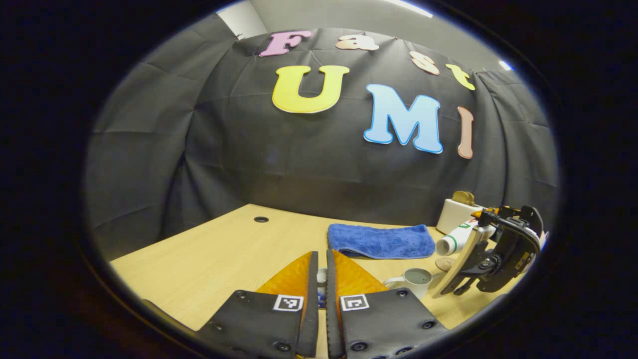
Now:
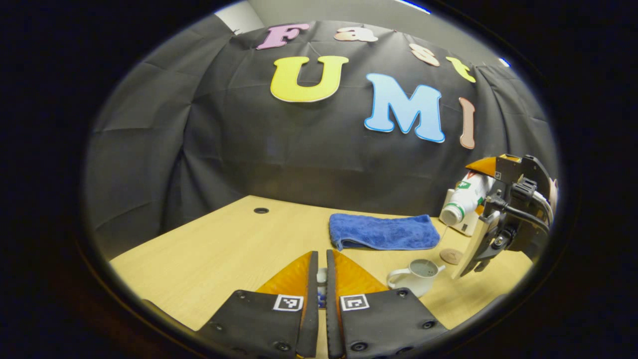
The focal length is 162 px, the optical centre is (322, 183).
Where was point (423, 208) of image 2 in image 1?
[420, 218]
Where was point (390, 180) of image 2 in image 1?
[387, 190]
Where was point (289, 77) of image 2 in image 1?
[290, 86]
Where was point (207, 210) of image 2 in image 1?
[208, 218]
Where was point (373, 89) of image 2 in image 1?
[373, 100]
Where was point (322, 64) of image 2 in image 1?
[323, 73]
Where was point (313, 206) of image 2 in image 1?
[312, 216]
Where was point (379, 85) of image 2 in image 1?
[378, 96]
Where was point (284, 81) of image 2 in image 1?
[286, 91]
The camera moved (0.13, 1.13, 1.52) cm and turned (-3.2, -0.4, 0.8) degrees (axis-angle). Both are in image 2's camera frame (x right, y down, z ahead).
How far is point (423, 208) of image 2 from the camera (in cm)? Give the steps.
In image 1: (420, 218)
Lens distortion: too large to triangulate
Depth ≈ 67.2 cm
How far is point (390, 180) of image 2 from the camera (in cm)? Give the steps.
In image 1: (387, 190)
Lens distortion: small
With the camera's turn undone = (387, 190) rotated by (3.2, 0.4, -0.8) degrees = (388, 180)
Shift in x = 388 - 390 = -2 px, too small to triangulate
Depth ≈ 66.4 cm
